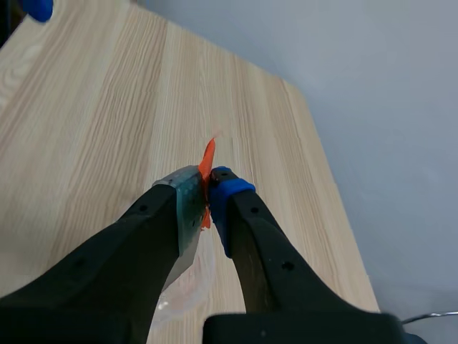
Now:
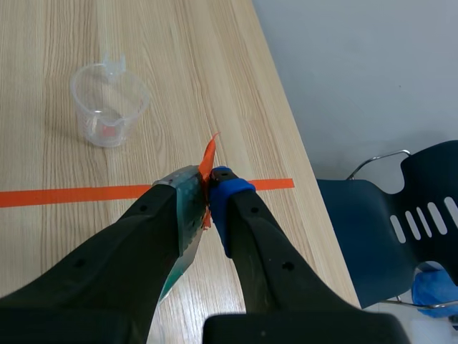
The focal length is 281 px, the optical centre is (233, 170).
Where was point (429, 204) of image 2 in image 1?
out of view
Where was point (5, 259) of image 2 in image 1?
out of view
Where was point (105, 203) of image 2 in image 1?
out of view
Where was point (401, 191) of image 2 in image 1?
out of view
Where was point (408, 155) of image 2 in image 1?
out of view
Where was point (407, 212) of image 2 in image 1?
out of view
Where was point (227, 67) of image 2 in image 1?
[291, 197]
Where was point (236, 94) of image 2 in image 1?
[301, 235]
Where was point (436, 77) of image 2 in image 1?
out of view
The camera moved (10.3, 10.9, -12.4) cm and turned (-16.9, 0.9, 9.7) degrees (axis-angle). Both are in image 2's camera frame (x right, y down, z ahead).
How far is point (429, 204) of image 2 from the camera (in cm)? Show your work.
In image 1: out of view, so can't triangulate
Estimated depth ≈ 103.9 cm
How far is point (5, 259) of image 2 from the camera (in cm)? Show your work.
In image 1: out of view, so can't triangulate
Estimated depth ≈ 31.0 cm
